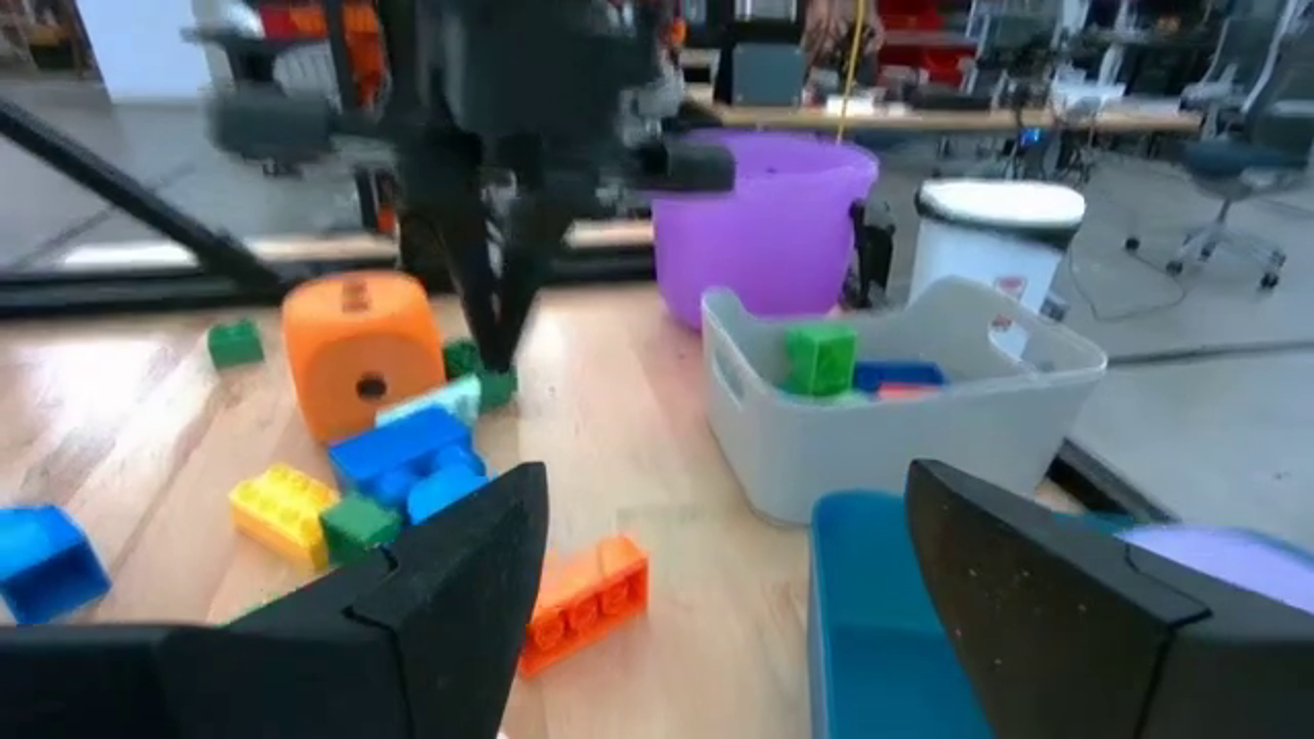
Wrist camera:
<question>Planning a pinch grasp: is the orange dotted die @ x=362, y=339 narrower than the 16 centimeters finger gap? Write 1 for yes and 0 for no.</question>
<answer>1</answer>
<question>the small green brick @ x=235, y=337 vs the orange dotted die @ x=362, y=339, which is further away</question>
<answer>The small green brick.</answer>
<question>Distance, the orange dotted die @ x=362, y=339 to the small green brick @ x=235, y=337?</question>
<answer>17.4 centimeters.</answer>
